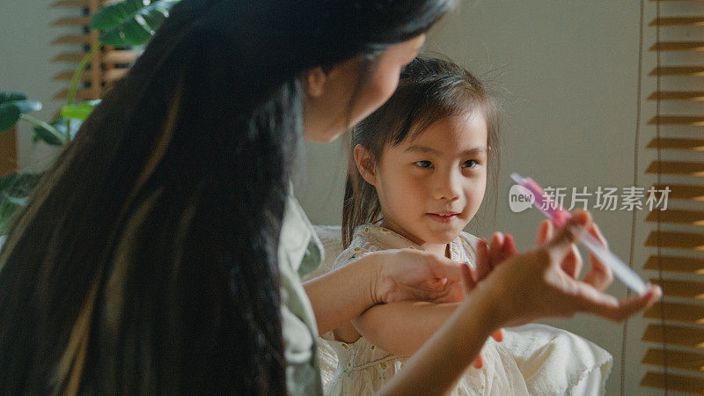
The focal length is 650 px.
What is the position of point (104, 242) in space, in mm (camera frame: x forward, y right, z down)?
(487, -184, 33)

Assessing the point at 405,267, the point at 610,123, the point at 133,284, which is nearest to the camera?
the point at 133,284

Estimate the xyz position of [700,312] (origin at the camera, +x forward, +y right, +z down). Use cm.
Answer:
(185, 99, 32)

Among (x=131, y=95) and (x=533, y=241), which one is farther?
(x=533, y=241)

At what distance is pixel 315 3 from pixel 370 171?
602mm

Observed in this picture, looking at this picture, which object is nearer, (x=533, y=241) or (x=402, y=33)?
(x=402, y=33)

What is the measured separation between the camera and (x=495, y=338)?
0.64 m

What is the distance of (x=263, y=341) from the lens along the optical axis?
0.48m

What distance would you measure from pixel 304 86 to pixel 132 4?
1.41m

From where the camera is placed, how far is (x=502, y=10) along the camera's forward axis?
6.61 feet

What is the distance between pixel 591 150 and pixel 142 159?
1.72 meters

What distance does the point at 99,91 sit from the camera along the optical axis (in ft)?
8.26

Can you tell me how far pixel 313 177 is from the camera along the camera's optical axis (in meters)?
2.25

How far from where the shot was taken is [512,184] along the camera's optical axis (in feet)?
6.87

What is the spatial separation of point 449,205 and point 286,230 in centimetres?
43

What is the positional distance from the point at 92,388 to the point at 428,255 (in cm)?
38

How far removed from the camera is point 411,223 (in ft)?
3.32

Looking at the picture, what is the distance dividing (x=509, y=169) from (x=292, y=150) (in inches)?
64.6

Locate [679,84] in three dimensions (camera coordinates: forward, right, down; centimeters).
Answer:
(186, 93, -32)

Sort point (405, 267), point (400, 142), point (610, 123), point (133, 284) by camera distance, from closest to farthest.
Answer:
point (133, 284) → point (405, 267) → point (400, 142) → point (610, 123)

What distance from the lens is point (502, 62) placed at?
2.02m

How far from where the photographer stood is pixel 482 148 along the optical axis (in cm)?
102

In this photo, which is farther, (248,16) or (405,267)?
(405,267)
